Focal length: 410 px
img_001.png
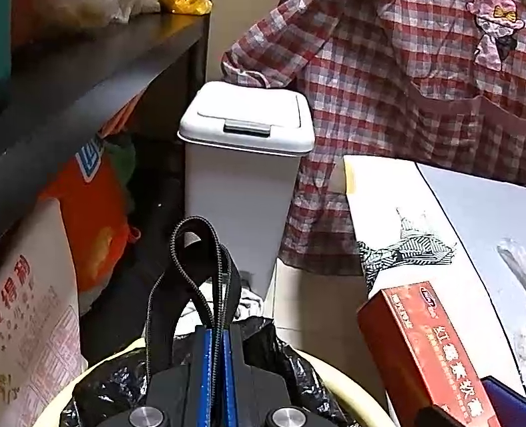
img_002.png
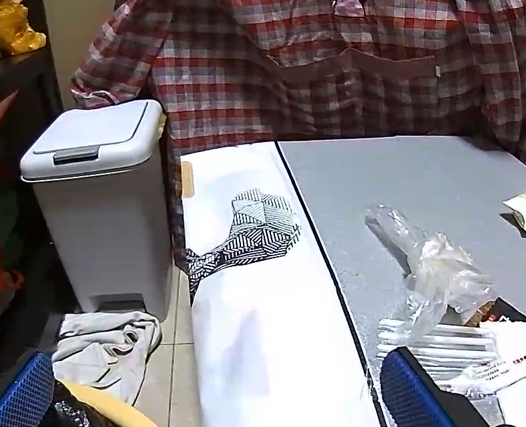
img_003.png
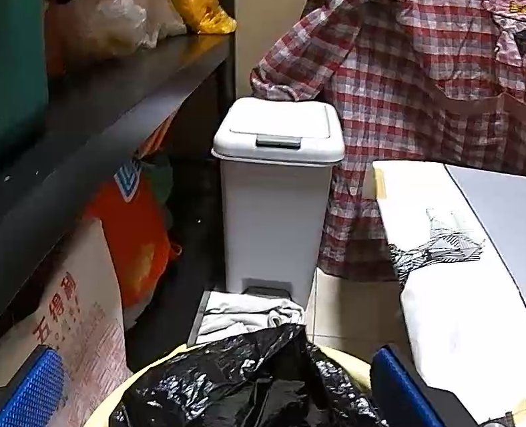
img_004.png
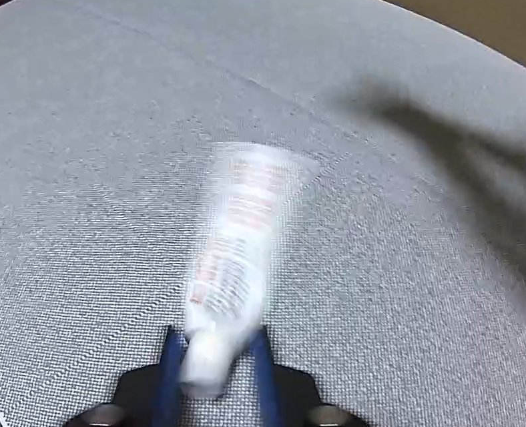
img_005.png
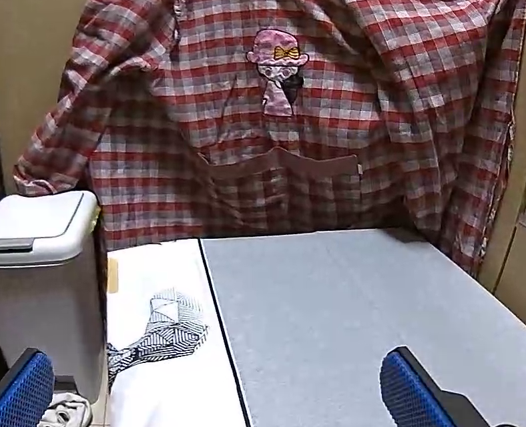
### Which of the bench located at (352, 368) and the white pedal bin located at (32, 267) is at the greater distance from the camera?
The white pedal bin

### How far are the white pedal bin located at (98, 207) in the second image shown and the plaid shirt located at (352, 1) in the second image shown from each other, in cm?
50.7 centimeters

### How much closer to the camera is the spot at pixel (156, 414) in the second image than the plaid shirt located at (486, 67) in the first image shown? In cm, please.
11.2 centimeters

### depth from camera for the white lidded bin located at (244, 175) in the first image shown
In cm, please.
58.6 centimeters

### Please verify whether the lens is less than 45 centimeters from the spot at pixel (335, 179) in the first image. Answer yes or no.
No

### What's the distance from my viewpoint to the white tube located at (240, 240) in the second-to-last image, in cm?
15.2 centimeters

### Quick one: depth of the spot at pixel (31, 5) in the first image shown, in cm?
34.1 centimeters

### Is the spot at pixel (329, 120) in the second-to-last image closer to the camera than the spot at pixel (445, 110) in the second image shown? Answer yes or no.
Yes

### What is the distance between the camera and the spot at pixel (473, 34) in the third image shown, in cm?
64.7 centimeters

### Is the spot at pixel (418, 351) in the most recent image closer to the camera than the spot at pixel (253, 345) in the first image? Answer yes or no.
No

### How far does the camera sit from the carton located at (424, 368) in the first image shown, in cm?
14.8 centimeters

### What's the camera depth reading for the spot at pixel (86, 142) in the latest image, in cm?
66.0 centimeters

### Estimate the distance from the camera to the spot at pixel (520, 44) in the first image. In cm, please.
57.7 centimeters

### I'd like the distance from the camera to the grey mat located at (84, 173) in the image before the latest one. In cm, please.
17.7 centimeters

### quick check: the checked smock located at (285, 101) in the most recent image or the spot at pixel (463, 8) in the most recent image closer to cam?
The spot at pixel (463, 8) in the most recent image

